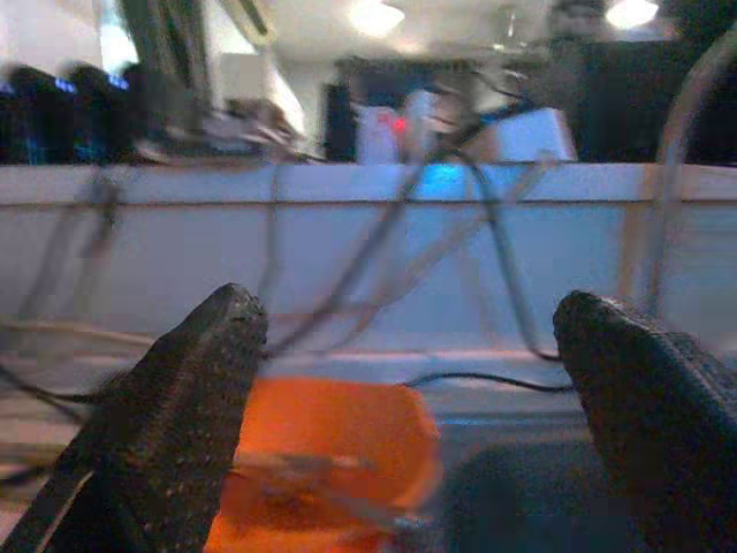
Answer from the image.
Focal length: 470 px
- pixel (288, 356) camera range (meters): 0.48
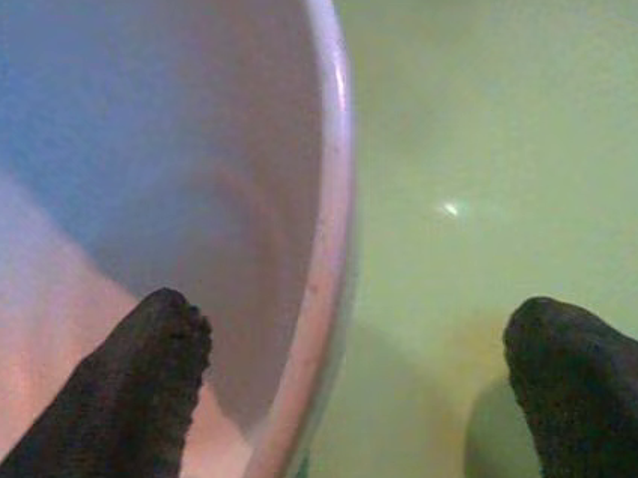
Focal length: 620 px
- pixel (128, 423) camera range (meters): 0.07
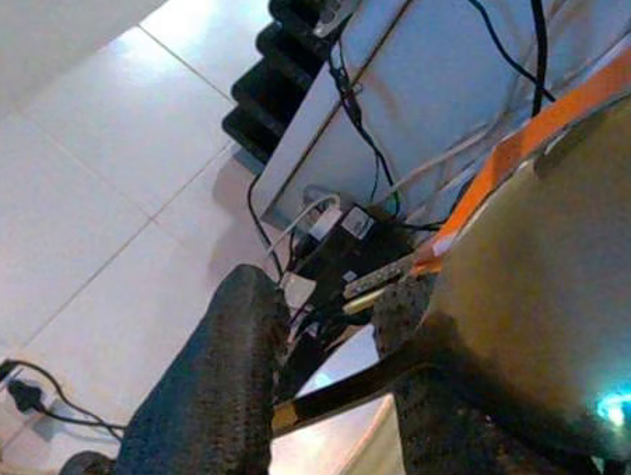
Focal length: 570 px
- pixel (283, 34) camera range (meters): 0.73
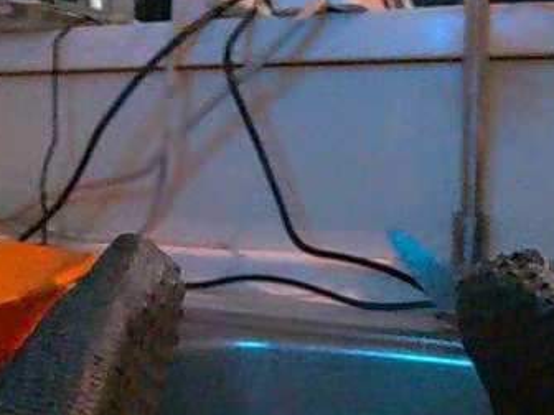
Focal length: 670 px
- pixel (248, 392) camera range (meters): 0.48
